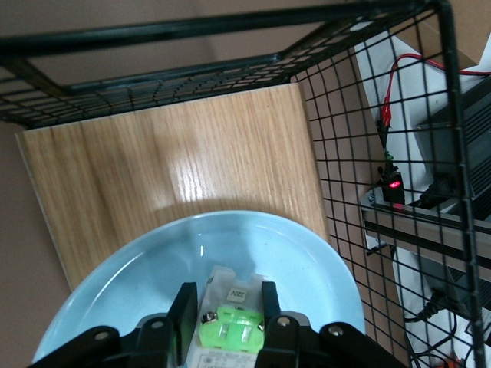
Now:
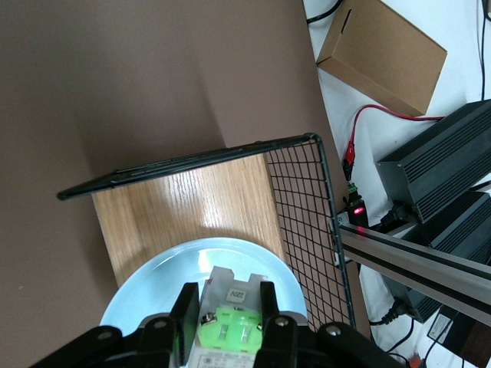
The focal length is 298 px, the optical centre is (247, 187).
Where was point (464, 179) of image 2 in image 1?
out of view
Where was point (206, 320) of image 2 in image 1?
moved
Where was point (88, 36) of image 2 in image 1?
out of view
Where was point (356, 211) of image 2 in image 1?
[392, 186]
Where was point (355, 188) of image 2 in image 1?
[391, 158]
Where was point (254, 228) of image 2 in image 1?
[285, 199]
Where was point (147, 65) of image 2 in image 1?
out of view
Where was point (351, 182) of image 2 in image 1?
[386, 150]
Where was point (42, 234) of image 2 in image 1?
out of view
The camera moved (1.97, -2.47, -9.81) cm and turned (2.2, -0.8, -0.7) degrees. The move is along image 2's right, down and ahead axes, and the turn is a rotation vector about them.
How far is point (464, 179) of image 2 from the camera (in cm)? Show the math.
Match in image 1: out of view, so can't triangulate
Depth by eye ≈ 52.0 cm
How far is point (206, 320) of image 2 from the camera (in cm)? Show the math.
Match in image 1: it moved, so can't triangulate
Depth by eye ≈ 14.6 cm
